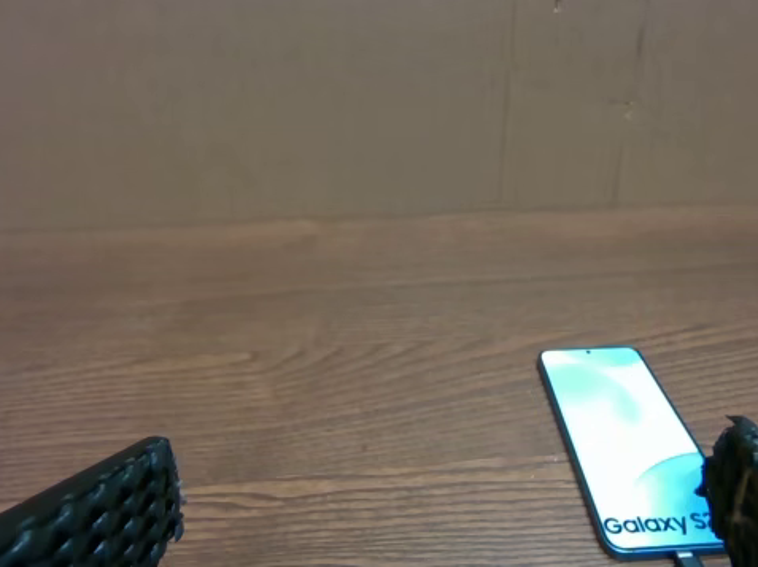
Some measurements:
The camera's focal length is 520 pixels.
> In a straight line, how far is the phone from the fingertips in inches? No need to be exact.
10 in
